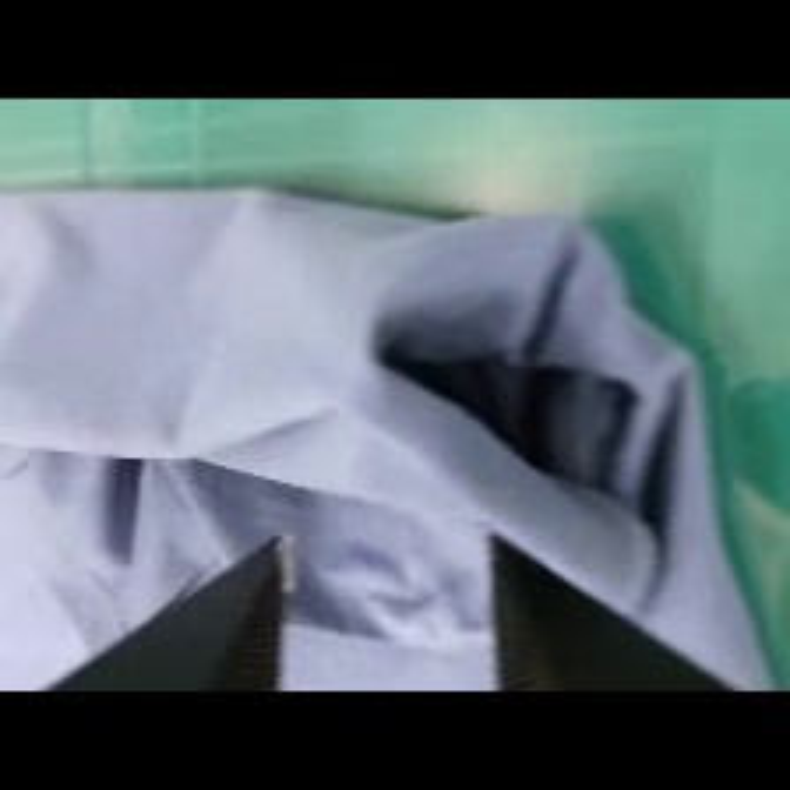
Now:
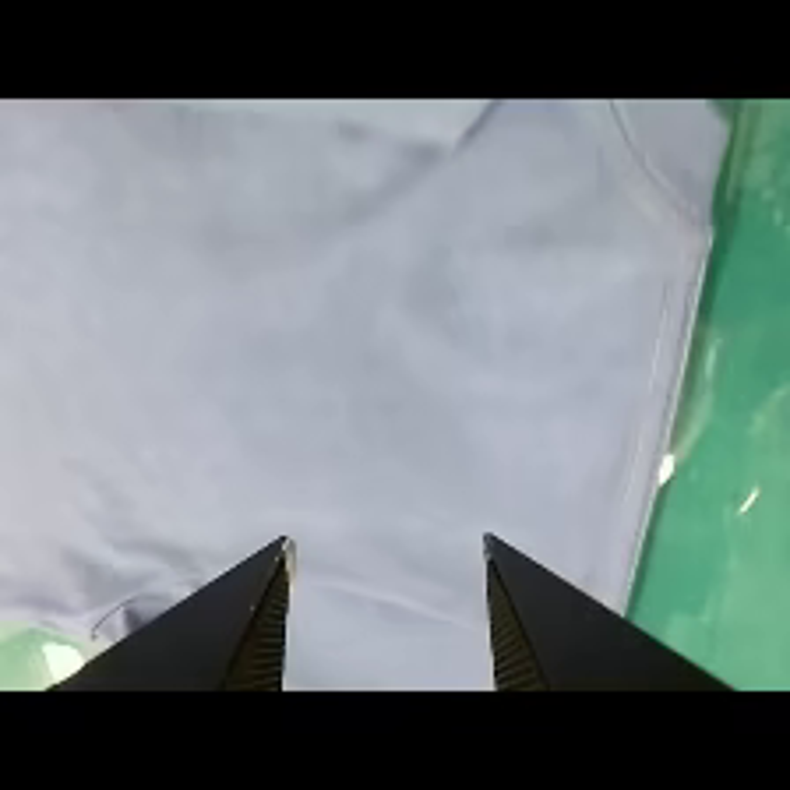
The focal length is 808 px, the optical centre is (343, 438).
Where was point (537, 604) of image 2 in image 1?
on the gripper
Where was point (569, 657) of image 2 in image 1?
on the gripper
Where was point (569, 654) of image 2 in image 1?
on the gripper
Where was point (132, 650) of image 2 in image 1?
on the gripper
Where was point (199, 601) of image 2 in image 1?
on the gripper
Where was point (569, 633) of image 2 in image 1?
on the gripper
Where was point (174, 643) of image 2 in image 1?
on the gripper
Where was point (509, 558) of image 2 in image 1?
on the gripper
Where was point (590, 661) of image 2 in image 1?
on the gripper
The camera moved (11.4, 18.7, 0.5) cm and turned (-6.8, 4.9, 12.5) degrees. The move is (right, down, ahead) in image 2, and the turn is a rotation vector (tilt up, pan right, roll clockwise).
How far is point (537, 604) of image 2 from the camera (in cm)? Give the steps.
Same point in image 1: it moves with the camera, so can't triangulate
Estimated depth ≈ 13.2 cm
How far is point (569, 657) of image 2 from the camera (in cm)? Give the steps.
Same point in image 1: it moves with the camera, so can't triangulate
Estimated depth ≈ 11.6 cm
